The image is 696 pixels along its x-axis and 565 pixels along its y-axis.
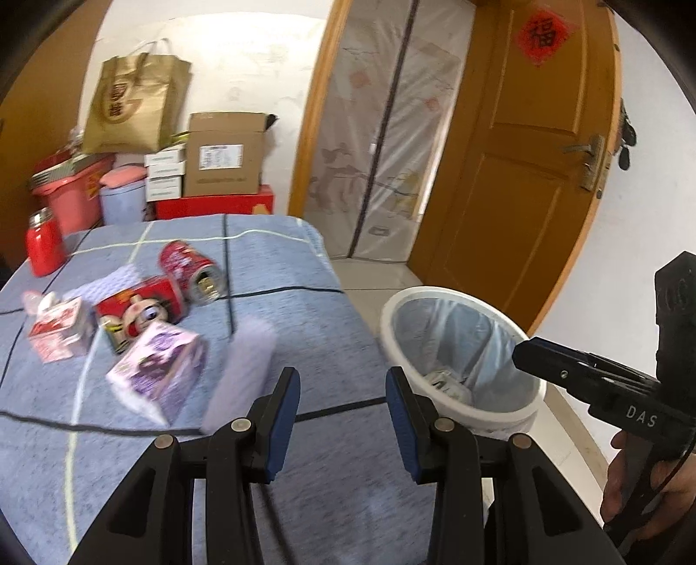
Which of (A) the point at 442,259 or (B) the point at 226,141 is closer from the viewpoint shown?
(B) the point at 226,141

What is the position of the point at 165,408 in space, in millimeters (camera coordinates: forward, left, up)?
(143, 122, -71)

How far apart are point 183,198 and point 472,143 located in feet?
4.17

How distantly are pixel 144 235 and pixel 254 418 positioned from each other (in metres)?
0.46

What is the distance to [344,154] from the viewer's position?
117.6 cm

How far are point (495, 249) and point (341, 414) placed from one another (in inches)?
37.50

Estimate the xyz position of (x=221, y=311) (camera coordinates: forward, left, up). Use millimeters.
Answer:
(264, 132, -8)

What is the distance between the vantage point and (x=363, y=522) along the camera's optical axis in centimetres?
12.7

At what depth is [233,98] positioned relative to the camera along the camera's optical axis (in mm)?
663

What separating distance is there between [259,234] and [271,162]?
60.8 cm

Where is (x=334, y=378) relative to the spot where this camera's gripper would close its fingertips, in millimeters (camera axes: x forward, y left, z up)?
(92, 8, -29)

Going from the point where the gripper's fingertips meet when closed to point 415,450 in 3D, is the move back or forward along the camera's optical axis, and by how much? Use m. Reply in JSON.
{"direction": "back", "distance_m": 0.061}

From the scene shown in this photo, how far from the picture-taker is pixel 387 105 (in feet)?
3.47

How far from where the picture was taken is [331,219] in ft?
4.57

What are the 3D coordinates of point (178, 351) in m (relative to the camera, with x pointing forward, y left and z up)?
(0.169, 0.124, -0.035)

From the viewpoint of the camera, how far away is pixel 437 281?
1347 mm

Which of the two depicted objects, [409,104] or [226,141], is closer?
[226,141]

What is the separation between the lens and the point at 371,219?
145.7 cm

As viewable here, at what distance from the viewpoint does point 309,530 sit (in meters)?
0.12

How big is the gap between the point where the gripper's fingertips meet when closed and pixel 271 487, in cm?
9.4

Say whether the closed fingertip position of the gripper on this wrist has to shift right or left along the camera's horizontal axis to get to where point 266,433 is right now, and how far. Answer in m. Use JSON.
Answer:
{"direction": "left", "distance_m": 0.024}

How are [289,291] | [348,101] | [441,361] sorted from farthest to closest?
[348,101]
[441,361]
[289,291]

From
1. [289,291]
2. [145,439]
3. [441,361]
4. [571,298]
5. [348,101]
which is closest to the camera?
[145,439]

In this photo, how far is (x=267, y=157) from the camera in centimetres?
84.4

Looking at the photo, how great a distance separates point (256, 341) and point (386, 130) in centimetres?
134.5

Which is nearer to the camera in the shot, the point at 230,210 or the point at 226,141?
the point at 226,141

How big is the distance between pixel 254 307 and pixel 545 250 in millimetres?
807
